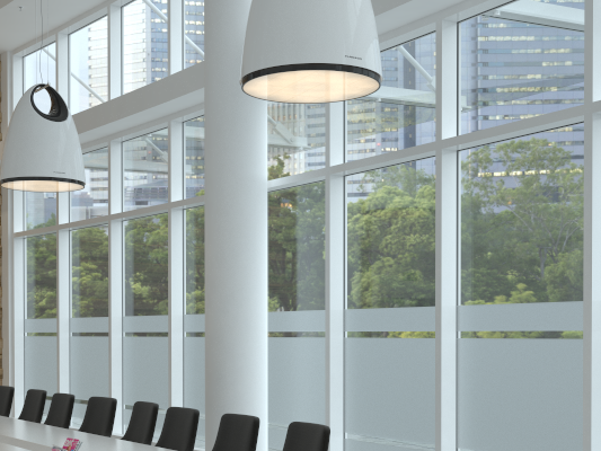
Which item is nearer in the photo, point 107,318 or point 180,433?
point 180,433

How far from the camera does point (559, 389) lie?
7.62 meters

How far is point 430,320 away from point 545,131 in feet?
6.40

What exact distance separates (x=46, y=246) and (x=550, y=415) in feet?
32.6

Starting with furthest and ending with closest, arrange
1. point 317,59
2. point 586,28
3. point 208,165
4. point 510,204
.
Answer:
point 208,165 > point 510,204 > point 586,28 > point 317,59

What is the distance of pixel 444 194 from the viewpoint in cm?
867

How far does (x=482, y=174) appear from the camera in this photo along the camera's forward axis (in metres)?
8.51

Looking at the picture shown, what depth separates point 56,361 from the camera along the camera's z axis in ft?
49.6

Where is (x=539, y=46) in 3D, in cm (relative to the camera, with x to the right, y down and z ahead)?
(184, -136, 808)

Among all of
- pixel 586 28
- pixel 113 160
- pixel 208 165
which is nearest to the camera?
pixel 586 28

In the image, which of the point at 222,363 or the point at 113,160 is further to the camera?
the point at 113,160

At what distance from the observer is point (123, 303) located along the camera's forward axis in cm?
1369

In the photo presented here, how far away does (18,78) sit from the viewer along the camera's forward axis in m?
16.4

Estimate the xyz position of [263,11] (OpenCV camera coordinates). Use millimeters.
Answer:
(-227, -1255, 6127)

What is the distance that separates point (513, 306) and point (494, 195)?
3.06ft

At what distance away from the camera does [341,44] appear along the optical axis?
598 cm

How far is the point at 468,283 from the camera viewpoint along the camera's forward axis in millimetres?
8542

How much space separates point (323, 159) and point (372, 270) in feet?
4.63

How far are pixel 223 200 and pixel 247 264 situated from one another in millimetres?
697

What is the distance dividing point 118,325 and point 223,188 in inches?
165

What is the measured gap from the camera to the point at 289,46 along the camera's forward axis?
5967mm

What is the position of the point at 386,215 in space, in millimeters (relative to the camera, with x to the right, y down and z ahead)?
(797, -80, 9497)
